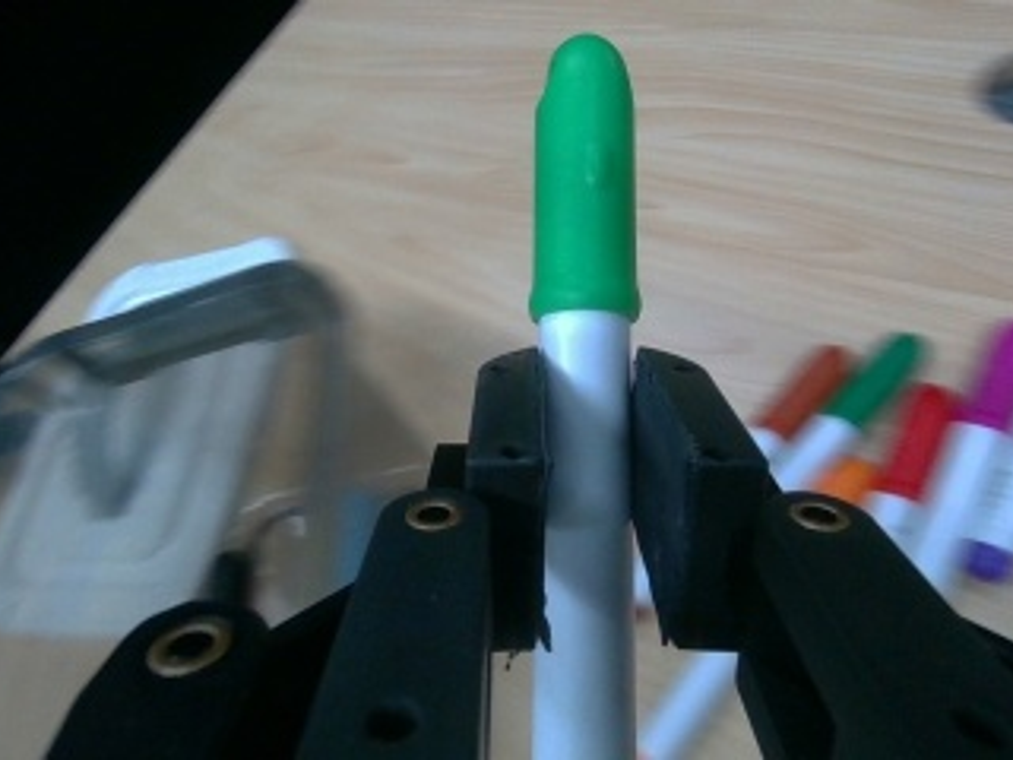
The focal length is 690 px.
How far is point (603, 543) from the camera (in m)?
0.09
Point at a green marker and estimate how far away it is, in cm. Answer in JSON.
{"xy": [834, 429], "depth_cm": 25.1}
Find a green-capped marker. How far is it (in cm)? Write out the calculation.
Pixel: (587, 121)
Opposite edges: (536, 177), (631, 177)
Size in pixels = 631 - 536 = 95 px
Real size ~ 1.5 cm
Depth = focal length * real size / size in pixels = 690 * 1.5 / 95 = 10.9 cm
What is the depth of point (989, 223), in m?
0.28
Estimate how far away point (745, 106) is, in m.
0.36
